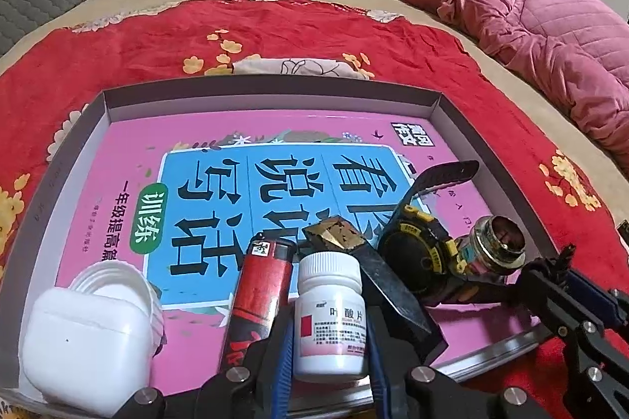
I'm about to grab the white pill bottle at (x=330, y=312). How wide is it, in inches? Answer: Just about 1in.
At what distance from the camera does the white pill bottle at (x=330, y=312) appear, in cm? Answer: Roughly 10cm.
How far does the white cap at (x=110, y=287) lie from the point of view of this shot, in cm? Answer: Looks like 11cm.
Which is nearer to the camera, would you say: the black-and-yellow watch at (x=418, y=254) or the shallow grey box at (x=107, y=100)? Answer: Closer: the black-and-yellow watch
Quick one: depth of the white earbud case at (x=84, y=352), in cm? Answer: Somewhere near 7cm.
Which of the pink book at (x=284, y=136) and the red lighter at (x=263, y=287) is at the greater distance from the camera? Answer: The pink book is further away.
